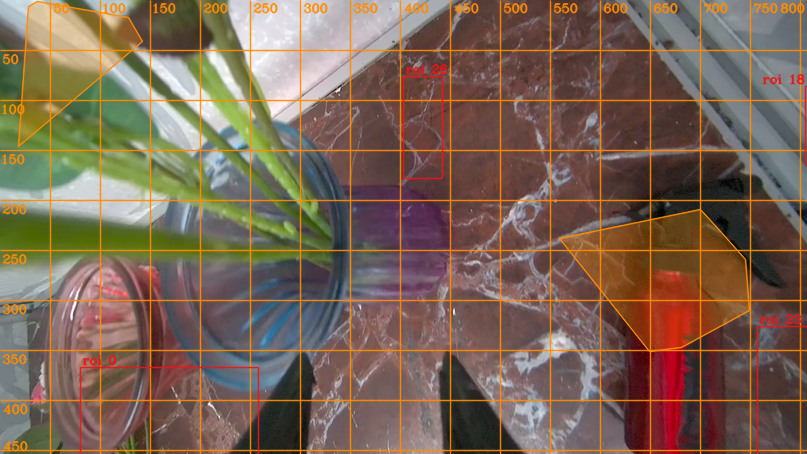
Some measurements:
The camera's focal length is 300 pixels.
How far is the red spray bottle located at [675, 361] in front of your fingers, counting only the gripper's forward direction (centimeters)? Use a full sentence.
Projected onto the approach axis, the distance from the fingertips to the red spray bottle located at [675, 361] comes to 6 cm.
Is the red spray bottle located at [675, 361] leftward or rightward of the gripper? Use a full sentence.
From the hand's current position, the red spray bottle located at [675, 361] is to the right.
